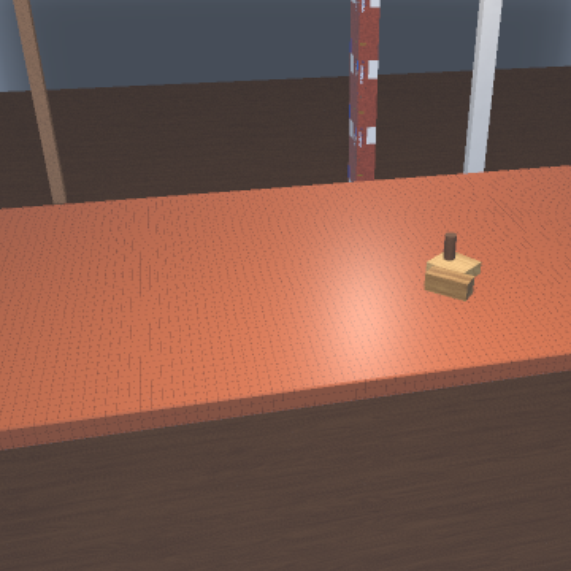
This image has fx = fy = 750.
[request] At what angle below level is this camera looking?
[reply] 30 deg
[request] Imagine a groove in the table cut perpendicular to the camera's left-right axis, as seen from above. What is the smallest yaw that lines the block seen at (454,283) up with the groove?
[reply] 56 deg
